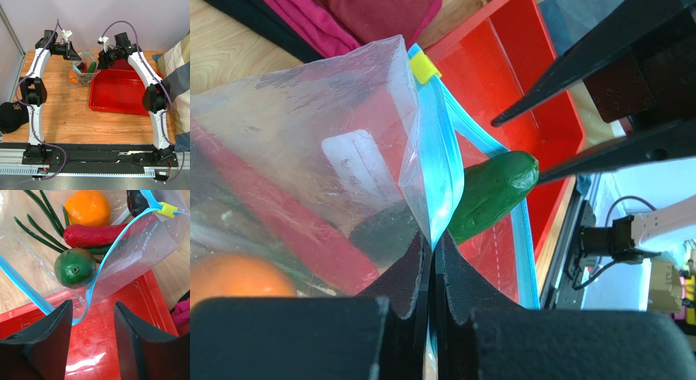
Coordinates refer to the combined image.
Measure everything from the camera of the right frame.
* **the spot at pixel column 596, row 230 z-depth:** 723mm.
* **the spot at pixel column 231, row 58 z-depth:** 273mm.
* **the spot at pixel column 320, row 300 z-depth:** 32mm.
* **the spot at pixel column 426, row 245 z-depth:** 118mm.
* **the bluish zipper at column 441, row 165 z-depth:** 137mm.
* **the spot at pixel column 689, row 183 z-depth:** 846mm.
